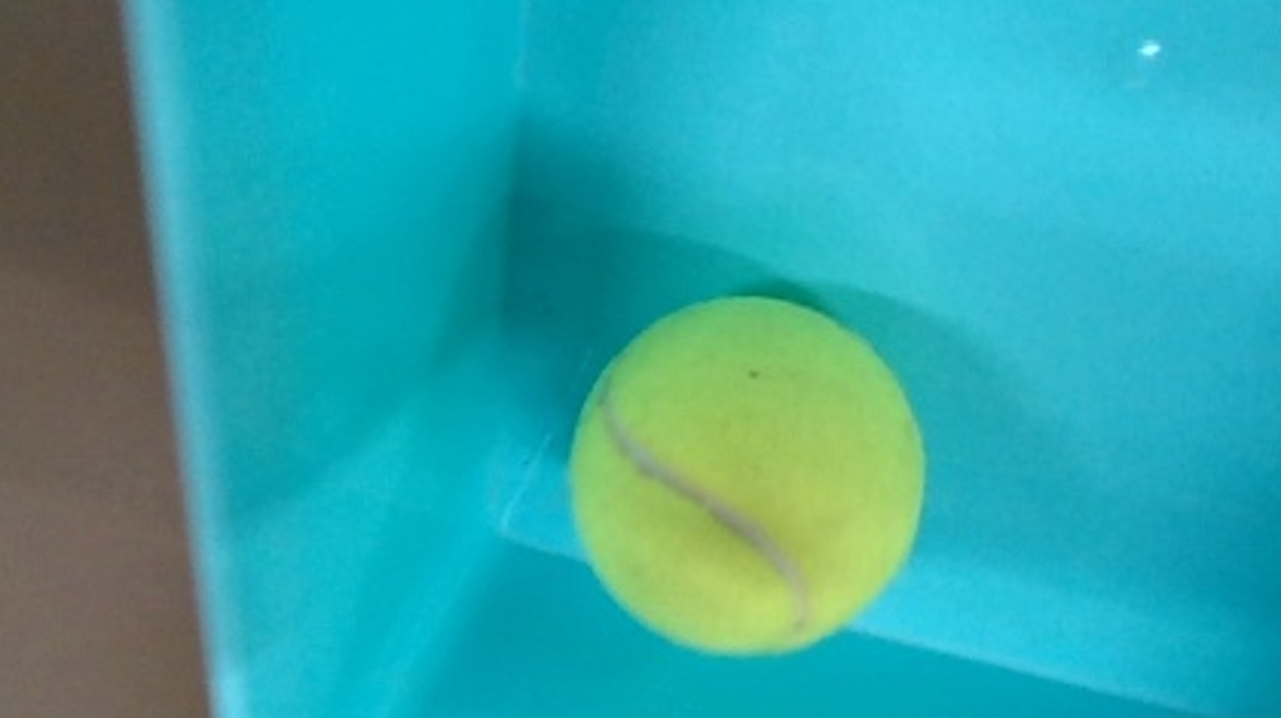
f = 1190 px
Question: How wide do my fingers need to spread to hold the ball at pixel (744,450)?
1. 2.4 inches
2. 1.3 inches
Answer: 1

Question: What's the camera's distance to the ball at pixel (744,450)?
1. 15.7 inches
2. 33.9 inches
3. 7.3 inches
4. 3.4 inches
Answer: 3

